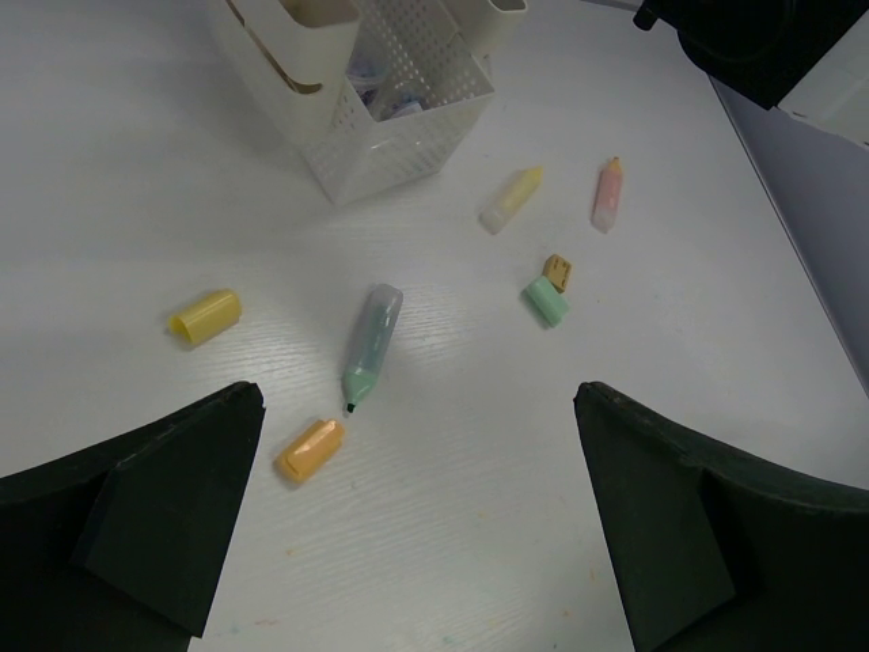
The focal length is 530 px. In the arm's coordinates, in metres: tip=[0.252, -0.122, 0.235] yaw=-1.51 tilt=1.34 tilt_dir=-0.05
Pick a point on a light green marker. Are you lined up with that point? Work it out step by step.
Light green marker: pixel (375, 326)
Going straight down, the gripper lands at: (284, 495)
Offset right in the image ~ 0.052 m
Offset up in the image ~ 0.122 m
Image right, in the arm's axes = (cos(yaw), sin(yaw)) = (cos(-1.51), sin(-1.51)) = (0.061, -0.998)
Image up, in the arm's axes = (-sin(yaw), cos(yaw)) = (0.998, 0.061)
Move = offset right * image right + offset up * image up = 0.052 * (0.061, -0.998) + 0.122 * (0.998, 0.061) = (0.125, -0.044) m
Goal = tip + move = (0.252, -0.122) + (0.125, -0.044) = (0.377, -0.166) m
Distance to move = sqrt(0.125**2 + (-0.044)**2) = 0.133 m
Lined up (within 0.02 m)? 0.133 >= 0.02, so no
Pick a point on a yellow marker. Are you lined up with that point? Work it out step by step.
Yellow marker: pixel (204, 319)
Going straight down, the gripper lands at: (284, 495)
Offset right in the image ~ -0.065 m
Offset up in the image ~ 0.102 m
Image right, in the arm's axes = (cos(yaw), sin(yaw)) = (cos(-1.51), sin(-1.51)) = (0.061, -0.998)
Image up, in the arm's axes = (-sin(yaw), cos(yaw)) = (0.998, 0.061)
Move = offset right * image right + offset up * image up = -0.065 * (0.061, -0.998) + 0.102 * (0.998, 0.061) = (0.098, 0.071) m
Goal = tip + move = (0.252, -0.122) + (0.098, 0.071) = (0.350, -0.051) m
Distance to move = sqrt(0.098**2 + 0.071**2) = 0.121 m
Lined up (within 0.02 m)? 0.121 >= 0.02, so no
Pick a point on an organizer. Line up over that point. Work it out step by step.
Organizer: pixel (357, 155)
Going straight down, the gripper lands at: (284, 495)
Offset right in the image ~ 0.014 m
Offset up in the image ~ 0.220 m
Image right, in the arm's axes = (cos(yaw), sin(yaw)) = (cos(-1.51), sin(-1.51)) = (0.061, -0.998)
Image up, in the arm's axes = (-sin(yaw), cos(yaw)) = (0.998, 0.061)
Move = offset right * image right + offset up * image up = 0.014 * (0.061, -0.998) + 0.220 * (0.998, 0.061) = (0.220, -0.001) m
Goal = tip + move = (0.252, -0.122) + (0.220, -0.001) = (0.472, -0.123) m
Distance to move = sqrt(0.220**2 + (-0.001)**2) = 0.220 m
Already lined up (within 0.02 m)? 0.220 >= 0.02, so no
